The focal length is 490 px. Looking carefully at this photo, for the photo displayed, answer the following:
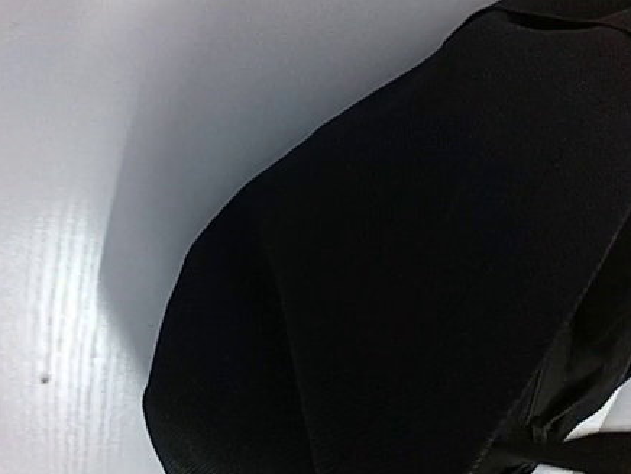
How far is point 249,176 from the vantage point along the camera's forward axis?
182mm

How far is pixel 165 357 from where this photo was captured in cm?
15.5

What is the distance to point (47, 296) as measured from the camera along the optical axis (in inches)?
5.98

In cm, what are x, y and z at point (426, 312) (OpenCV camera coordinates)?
(2.6, 1.7, 11.1)

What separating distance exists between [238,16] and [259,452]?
139 mm

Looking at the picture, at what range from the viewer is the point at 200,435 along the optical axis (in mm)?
141

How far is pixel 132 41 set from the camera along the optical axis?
0.141 m

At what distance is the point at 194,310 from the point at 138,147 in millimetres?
57

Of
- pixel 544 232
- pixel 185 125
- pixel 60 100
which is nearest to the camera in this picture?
pixel 544 232

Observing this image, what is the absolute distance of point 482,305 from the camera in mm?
107

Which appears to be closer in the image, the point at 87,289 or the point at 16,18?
the point at 16,18

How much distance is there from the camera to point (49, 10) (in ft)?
0.404

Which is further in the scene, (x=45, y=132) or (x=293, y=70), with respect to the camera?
(x=293, y=70)

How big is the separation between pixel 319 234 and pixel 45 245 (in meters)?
0.091

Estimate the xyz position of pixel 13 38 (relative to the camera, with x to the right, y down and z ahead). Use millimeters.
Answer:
(-90, -59, 120)

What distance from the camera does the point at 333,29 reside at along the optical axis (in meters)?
0.178

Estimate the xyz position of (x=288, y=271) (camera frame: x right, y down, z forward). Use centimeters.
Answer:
(-0.7, 1.0, 13.7)

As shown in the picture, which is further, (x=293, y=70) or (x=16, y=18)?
(x=293, y=70)

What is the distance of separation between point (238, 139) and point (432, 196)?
0.076m

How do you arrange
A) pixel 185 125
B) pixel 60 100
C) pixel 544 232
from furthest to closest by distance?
pixel 185 125 → pixel 60 100 → pixel 544 232

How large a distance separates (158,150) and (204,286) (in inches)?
1.89

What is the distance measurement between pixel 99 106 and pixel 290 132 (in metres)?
0.072

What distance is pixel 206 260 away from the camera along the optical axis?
164 millimetres
